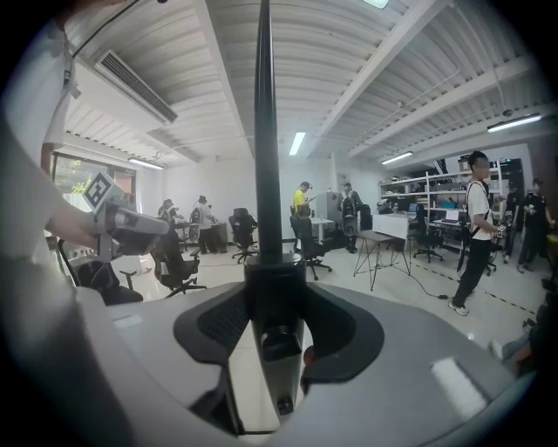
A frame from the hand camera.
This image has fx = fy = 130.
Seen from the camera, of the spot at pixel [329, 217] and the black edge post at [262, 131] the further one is the spot at pixel [329, 217].
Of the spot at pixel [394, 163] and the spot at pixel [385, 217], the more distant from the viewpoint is the spot at pixel [394, 163].
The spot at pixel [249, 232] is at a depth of 2.56 metres.
